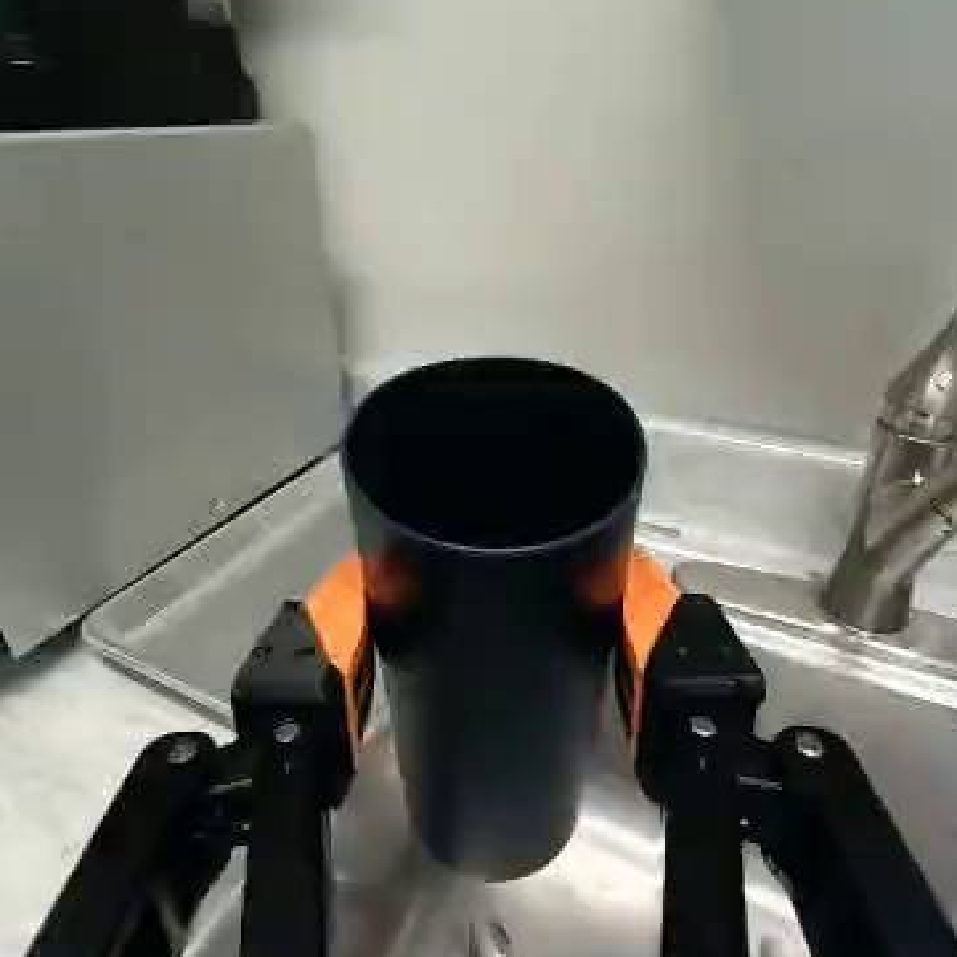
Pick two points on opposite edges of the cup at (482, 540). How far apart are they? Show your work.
Actual size ~ 15.4 cm
Edges: (437, 858), (508, 359)
Size in the image = sqrt((508 - 437)**2 + (858 - 359)**2) = 504 px
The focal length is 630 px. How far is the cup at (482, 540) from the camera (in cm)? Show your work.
Depth = focal length * actual size / size in the image = 630 * 15.4 / 504 = 19.2 cm
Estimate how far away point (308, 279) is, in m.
0.562
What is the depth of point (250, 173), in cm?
47.9
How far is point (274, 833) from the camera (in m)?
0.105
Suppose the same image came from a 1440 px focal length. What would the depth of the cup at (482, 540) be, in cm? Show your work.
Depth = focal length * actual size / size in the image = 1440 * 15.4 / 504 = 44.0 cm
